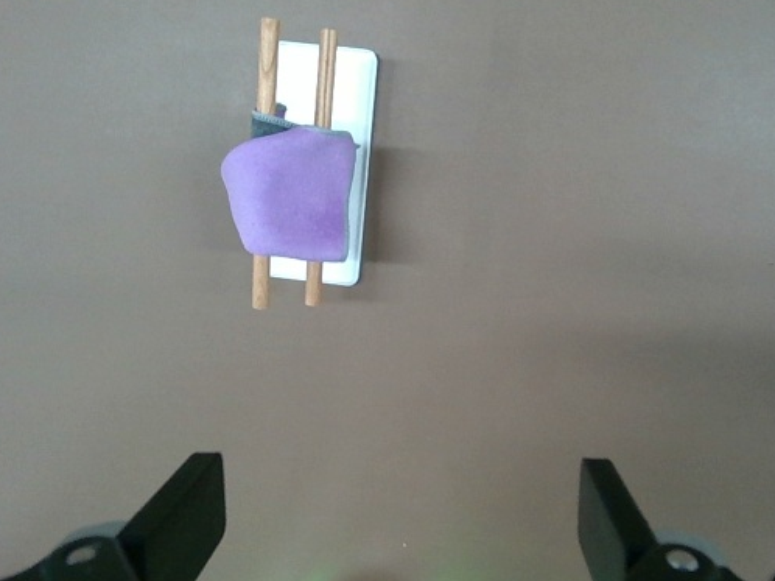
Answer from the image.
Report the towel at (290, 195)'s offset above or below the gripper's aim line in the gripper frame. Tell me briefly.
Target offset 3.5 inches up.

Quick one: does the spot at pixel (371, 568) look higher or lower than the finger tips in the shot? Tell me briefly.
In the shot, the spot at pixel (371, 568) appears lower than the finger tips.

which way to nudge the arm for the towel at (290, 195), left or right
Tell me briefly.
I'm going with left.

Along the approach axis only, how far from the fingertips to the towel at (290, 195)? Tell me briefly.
13.6 inches from the fingertips.

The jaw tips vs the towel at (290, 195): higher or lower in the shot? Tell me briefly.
The jaw tips are lower in the shot.

